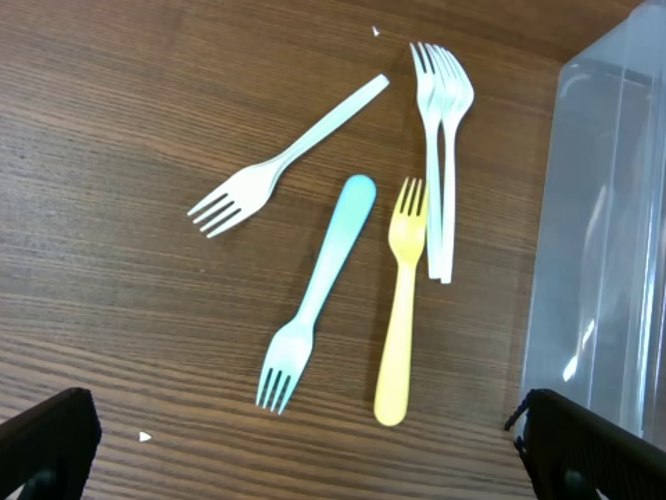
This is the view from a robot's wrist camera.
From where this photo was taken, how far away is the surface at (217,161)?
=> Its depth is about 28 cm.
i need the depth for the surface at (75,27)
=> Depth: 27 cm.
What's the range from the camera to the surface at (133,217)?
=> I'd estimate 27 cm.
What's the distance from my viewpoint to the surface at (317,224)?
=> Roughly 29 cm.
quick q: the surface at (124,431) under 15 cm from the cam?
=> no
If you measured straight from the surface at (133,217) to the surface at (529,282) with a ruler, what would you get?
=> It comes to 27 cm.
